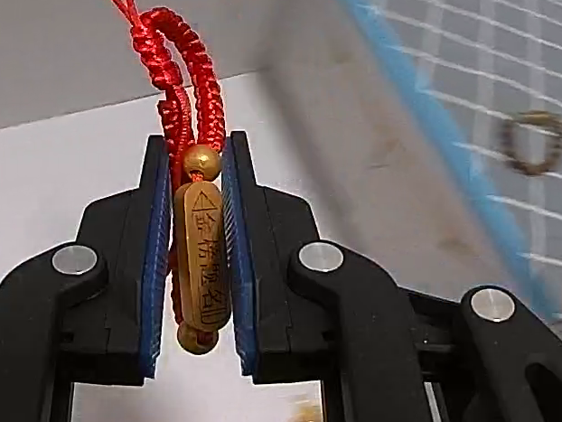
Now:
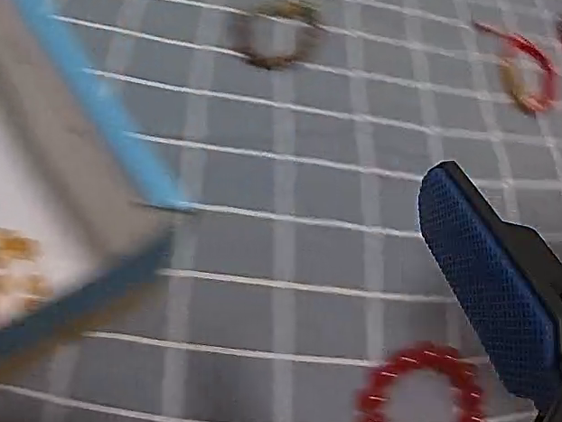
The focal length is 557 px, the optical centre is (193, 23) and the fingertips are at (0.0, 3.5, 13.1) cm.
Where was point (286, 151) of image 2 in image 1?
[540, 252]
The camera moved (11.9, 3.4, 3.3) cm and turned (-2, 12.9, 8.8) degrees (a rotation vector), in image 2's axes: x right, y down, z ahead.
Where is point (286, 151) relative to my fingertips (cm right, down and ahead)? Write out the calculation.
Same point in image 1: (540, 252)
Lens distortion: too large to triangulate
Estimated depth ≈ 30.3 cm
Right of the camera ≈ 5.2 cm
Down from the camera ≈ 7.1 cm
From the fingertips = (right, down, depth) − fingertips = (5.2, 7.1, 30.3) − (0.0, 3.5, 13.1) = (5.2, 3.6, 17.2) cm
Between the fingers? no
